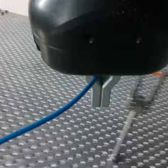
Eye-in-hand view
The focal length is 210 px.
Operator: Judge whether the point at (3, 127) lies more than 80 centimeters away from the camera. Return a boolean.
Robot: false
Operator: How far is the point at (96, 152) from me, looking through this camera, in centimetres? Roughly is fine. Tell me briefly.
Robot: Looks like 34 centimeters.
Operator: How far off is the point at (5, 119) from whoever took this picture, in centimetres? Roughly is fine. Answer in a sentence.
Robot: I'd say 37 centimeters.
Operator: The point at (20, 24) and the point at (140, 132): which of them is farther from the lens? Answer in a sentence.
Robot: The point at (20, 24) is further.
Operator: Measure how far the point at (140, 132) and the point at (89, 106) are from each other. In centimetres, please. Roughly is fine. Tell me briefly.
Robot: Roughly 11 centimeters.
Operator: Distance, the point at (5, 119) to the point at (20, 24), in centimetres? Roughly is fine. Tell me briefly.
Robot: Close to 49 centimeters.
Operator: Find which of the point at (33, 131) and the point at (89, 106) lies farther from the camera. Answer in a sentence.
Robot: The more distant is the point at (89, 106).
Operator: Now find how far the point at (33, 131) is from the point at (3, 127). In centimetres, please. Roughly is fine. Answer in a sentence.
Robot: They're about 5 centimeters apart.
